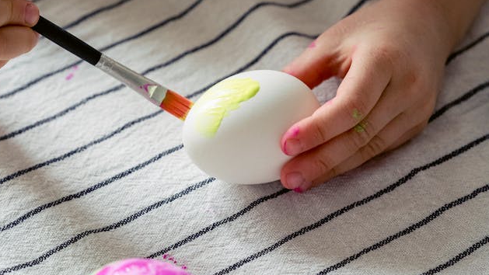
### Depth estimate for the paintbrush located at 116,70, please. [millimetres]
577 mm

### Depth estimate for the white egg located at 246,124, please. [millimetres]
541 mm

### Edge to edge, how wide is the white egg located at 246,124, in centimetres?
4.6 cm

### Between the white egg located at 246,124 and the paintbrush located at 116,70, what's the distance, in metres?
0.071 m

